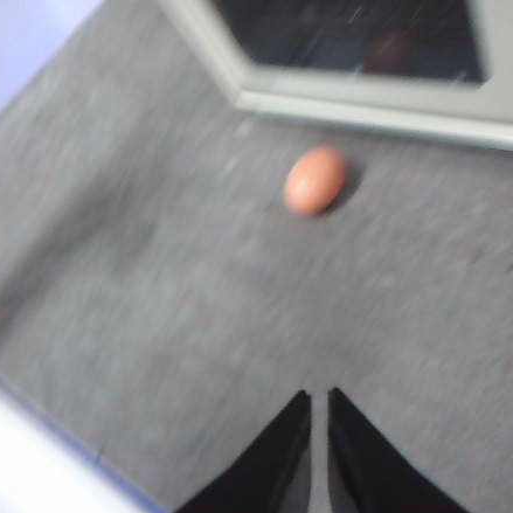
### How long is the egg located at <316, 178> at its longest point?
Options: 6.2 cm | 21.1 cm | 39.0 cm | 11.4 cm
6.2 cm

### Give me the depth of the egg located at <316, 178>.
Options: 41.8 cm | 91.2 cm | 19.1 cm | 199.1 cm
41.8 cm

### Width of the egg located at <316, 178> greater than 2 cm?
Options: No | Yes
Yes

